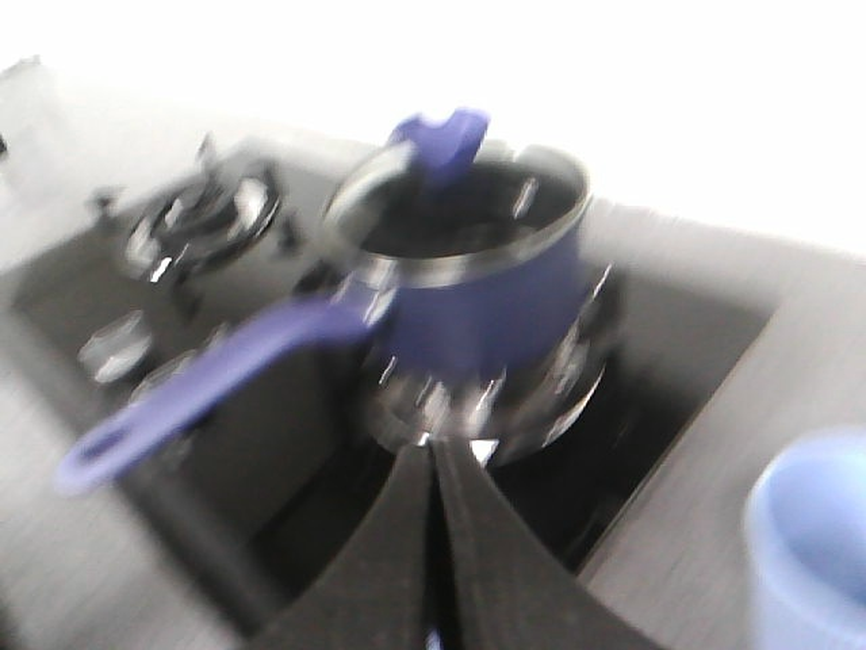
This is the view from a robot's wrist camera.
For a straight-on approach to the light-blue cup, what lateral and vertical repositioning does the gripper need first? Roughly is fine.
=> 0.16 metres to the right and 0.11 metres down.
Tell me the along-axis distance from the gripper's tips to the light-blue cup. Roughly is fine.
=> The light-blue cup: 0.14 metres.
